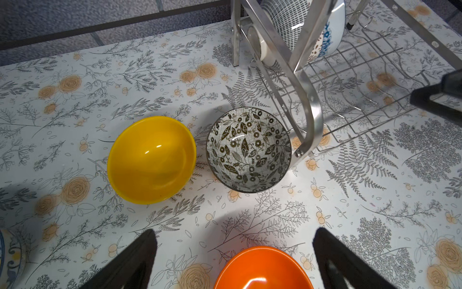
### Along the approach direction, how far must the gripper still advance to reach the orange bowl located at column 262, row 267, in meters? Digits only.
0.054

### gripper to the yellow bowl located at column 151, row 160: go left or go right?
left

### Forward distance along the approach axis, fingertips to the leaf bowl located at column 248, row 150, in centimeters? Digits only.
17.7

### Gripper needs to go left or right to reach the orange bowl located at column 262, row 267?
right

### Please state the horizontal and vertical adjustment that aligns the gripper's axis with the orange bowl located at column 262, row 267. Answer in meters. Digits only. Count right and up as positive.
(0.037, -0.135)

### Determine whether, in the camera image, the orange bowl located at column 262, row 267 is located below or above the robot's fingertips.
below

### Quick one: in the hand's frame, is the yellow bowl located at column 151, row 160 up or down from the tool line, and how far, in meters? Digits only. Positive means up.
-0.047

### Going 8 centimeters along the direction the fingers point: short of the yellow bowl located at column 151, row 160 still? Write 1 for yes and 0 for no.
1

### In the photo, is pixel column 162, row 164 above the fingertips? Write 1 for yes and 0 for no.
1

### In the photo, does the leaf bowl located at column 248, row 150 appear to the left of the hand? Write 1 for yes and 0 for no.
0

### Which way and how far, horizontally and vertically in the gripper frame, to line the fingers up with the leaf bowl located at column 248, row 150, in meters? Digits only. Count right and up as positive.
(0.026, -0.045)

